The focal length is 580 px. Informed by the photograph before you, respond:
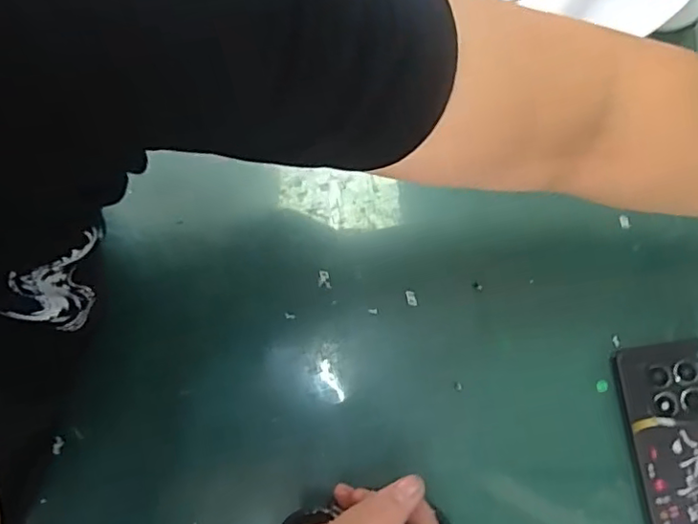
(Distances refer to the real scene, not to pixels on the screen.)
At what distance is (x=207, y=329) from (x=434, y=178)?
0.232 metres

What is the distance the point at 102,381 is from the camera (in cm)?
41.5

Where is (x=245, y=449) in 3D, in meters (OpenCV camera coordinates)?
(-0.072, 0.132, 0.409)

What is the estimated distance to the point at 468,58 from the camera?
229 millimetres

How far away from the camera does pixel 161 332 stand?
43.0cm

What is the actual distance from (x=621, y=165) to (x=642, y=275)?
17.5 centimetres

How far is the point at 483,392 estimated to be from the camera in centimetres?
41.0

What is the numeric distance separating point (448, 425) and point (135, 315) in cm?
23.7

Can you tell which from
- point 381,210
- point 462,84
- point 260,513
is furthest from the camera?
point 381,210

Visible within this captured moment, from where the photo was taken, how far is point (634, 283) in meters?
0.425

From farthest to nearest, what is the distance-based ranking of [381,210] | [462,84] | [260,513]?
[381,210]
[260,513]
[462,84]

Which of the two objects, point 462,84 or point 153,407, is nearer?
point 462,84

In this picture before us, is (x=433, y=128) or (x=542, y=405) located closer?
(x=433, y=128)

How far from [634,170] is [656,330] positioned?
0.589ft

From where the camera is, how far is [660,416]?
0.383 metres

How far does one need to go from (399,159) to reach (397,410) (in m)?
0.227

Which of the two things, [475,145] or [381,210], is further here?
[381,210]

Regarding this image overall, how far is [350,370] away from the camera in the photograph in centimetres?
42.1

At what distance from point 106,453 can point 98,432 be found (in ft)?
0.050

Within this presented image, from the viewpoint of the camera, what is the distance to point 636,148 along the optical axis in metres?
0.279

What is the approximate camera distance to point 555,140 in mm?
264

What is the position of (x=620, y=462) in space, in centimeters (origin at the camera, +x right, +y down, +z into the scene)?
(19.3, 14.3, 38.9)

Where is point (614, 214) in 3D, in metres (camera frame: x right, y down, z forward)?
(0.206, -0.037, 0.436)
